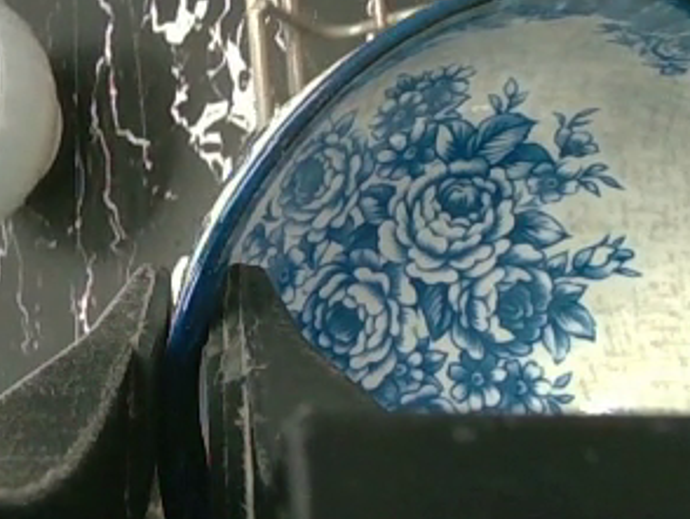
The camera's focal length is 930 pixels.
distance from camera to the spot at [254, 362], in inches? About 4 inches
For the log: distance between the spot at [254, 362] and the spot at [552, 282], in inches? About 4 inches
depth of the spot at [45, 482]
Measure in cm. About 6 centimetres
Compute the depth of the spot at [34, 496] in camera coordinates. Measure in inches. About 2 inches
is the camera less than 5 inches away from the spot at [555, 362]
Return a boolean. False
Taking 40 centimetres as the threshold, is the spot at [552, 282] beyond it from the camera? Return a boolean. False
